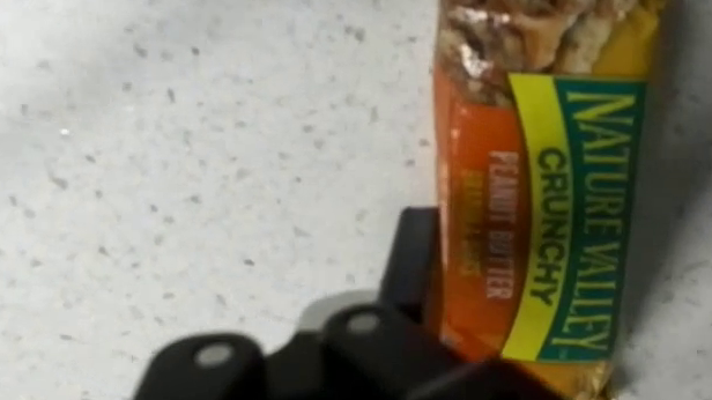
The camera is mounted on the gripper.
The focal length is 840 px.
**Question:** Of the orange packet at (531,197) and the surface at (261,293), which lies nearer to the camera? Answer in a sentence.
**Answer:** The nearer to the camera, of the orange packet at (531,197) and the surface at (261,293), is the orange packet at (531,197).

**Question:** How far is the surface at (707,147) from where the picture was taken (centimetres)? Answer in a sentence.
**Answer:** Seen from the camera, the surface at (707,147) lies at a depth of 17.4cm.

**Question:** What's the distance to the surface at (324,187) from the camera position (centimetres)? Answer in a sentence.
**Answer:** As far as I can tell, the surface at (324,187) is 19.8cm from the camera.

